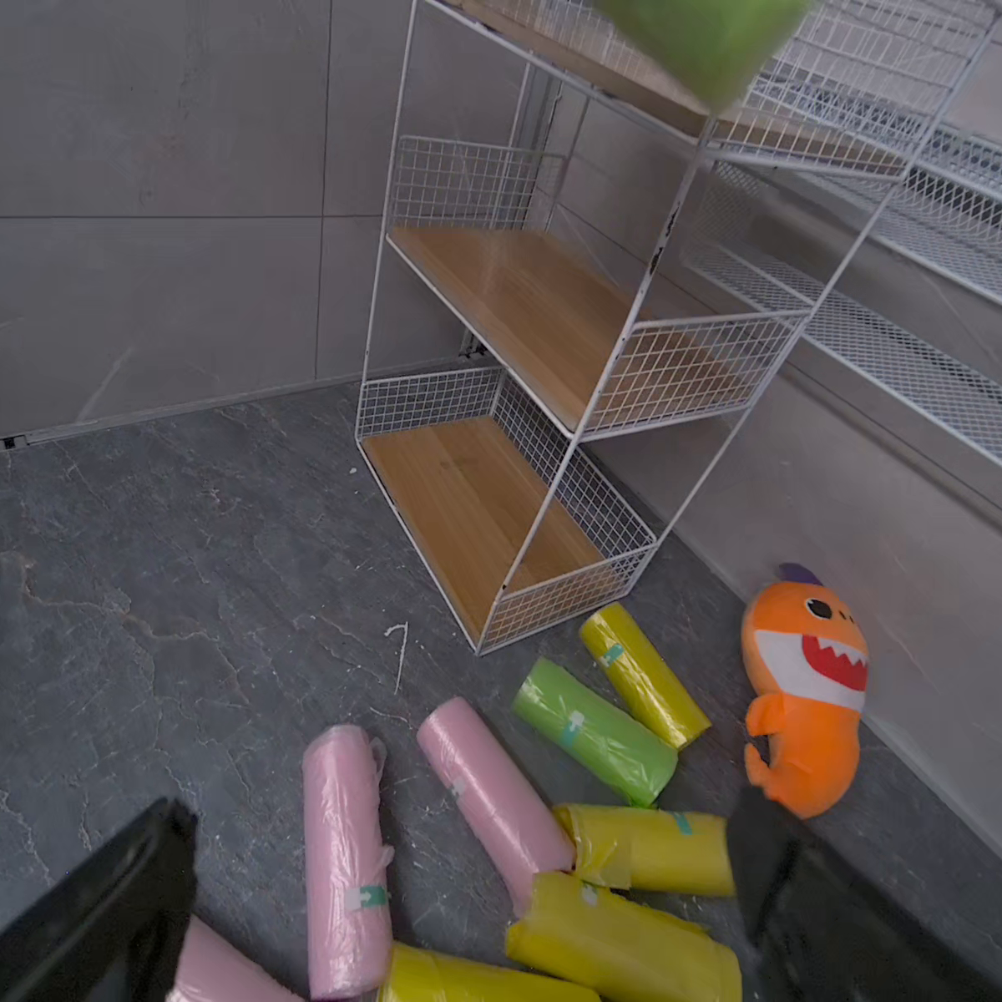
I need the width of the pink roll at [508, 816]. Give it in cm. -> about 5.1 cm
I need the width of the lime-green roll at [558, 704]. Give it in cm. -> about 5.0 cm
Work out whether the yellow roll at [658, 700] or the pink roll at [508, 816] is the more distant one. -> the yellow roll
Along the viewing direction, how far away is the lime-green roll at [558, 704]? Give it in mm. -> about 459 mm
